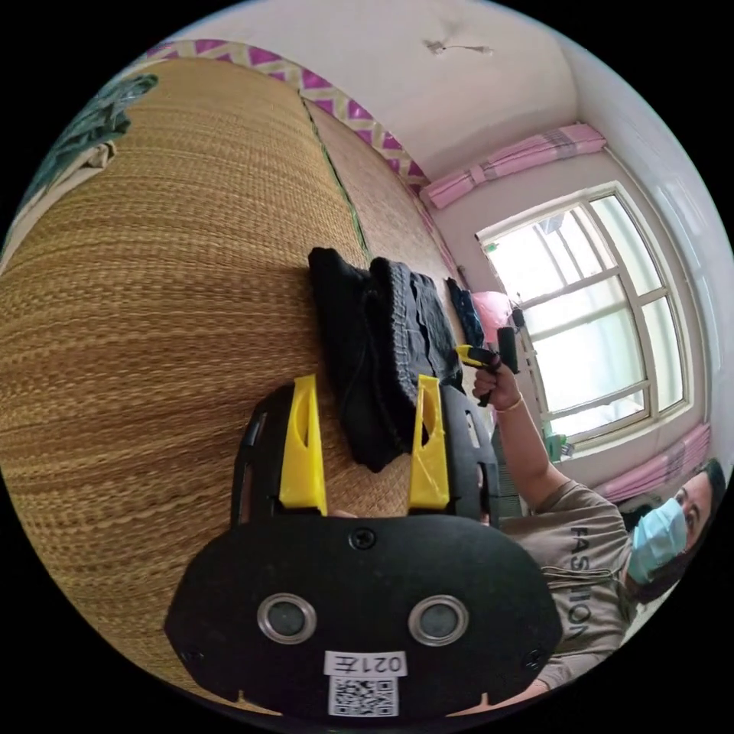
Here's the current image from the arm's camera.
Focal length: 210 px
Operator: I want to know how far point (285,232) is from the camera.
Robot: 1.1 feet.
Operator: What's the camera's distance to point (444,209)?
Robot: 7.9 feet.
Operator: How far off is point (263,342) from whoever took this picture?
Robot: 0.9 feet.
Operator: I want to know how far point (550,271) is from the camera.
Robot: 6.6 feet.
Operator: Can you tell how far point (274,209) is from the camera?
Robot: 1.1 feet.
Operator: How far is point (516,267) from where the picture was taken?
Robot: 7.4 feet.
